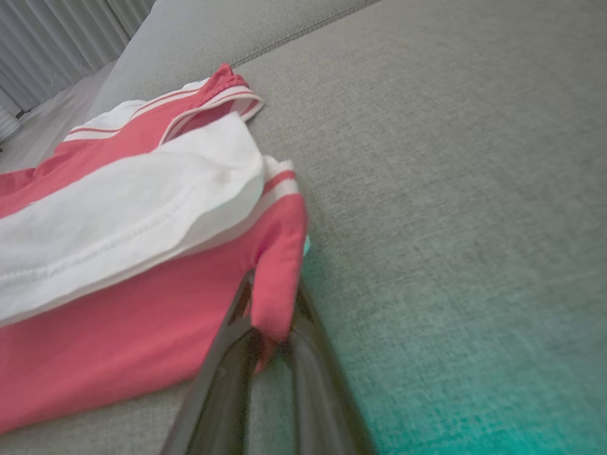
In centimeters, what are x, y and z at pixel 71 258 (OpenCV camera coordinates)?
(-8.3, 1.1, 10.2)

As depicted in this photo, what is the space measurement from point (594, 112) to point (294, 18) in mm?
426

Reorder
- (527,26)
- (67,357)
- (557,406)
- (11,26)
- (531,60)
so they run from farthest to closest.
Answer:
(11,26)
(527,26)
(531,60)
(67,357)
(557,406)

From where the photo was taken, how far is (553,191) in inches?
3.90

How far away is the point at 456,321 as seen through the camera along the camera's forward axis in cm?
8.2

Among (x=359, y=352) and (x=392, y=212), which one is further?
(x=392, y=212)

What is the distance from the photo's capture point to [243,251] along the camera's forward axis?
0.321 feet

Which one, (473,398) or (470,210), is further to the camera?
(470,210)

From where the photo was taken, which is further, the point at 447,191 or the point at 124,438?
the point at 447,191

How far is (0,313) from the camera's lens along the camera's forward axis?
0.09 meters

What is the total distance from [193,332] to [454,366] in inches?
2.82

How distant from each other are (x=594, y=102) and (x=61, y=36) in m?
3.97

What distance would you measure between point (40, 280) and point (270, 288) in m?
0.09

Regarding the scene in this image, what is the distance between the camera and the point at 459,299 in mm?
85

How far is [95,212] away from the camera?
4.28 inches

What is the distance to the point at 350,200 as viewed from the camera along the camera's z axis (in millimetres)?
117

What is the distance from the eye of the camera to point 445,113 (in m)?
0.14

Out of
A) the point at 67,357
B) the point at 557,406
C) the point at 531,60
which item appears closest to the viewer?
the point at 557,406

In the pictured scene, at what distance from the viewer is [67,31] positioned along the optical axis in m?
2.75

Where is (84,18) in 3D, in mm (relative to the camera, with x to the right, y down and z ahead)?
(-2008, -1935, 2734)

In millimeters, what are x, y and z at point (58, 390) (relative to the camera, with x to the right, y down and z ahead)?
(-80, 53, 88)

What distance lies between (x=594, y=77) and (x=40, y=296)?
21.7cm

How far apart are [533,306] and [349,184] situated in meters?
0.07
